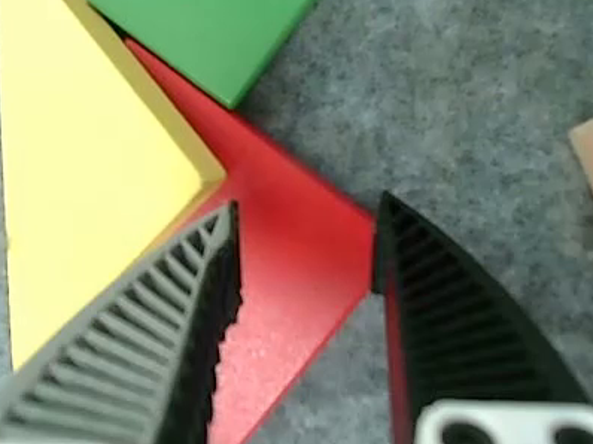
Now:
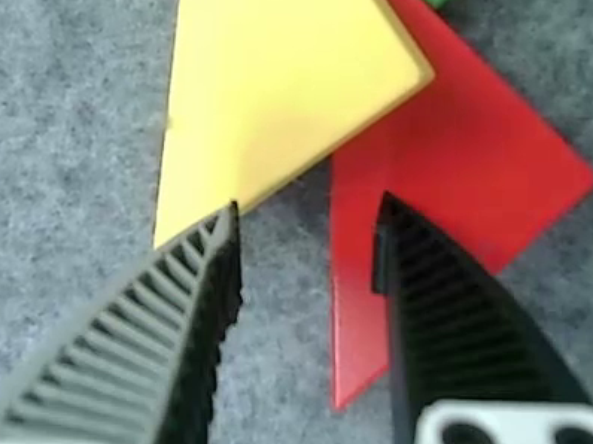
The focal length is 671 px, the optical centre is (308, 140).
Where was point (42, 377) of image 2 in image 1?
on the gripper
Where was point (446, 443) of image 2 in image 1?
on the gripper
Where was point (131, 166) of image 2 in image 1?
out of view
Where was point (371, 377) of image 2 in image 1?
out of view
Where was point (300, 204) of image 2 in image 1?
hidden
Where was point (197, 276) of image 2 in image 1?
on the gripper
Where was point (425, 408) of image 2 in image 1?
on the gripper
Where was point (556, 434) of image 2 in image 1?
on the gripper
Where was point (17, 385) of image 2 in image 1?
on the gripper
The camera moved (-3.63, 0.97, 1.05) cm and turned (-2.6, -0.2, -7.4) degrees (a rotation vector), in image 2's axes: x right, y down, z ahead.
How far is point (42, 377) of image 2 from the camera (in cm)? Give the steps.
Same point in image 1: it moves with the camera, so can't triangulate
Estimated depth ≈ 8.7 cm
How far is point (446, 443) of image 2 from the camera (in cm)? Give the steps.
Same point in image 1: it moves with the camera, so can't triangulate
Estimated depth ≈ 7.5 cm
